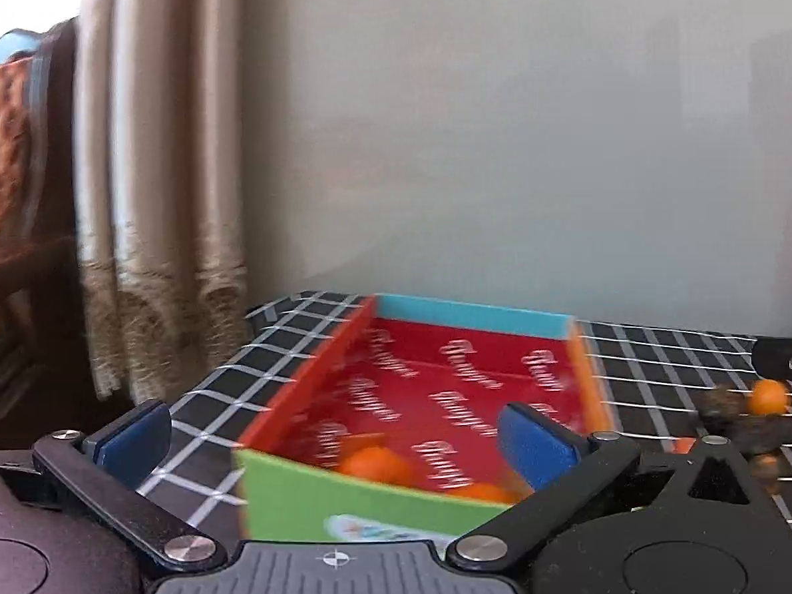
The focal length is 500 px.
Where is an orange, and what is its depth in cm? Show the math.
Position in the image: (371, 464)
Opposite edges: (346, 457), (413, 471)
Span in the image = √((413 - 346)² + (471 - 457)²) = 68 px
Physical span ≈ 3.4 cm
Depth = focal length · physical span / span in the image = 500 · 3.4 / 68 = 25.0 cm
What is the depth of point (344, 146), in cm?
61.0
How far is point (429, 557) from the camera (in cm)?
5.9
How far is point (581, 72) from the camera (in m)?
0.494
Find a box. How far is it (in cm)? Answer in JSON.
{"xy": [427, 373], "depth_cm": 40.2}
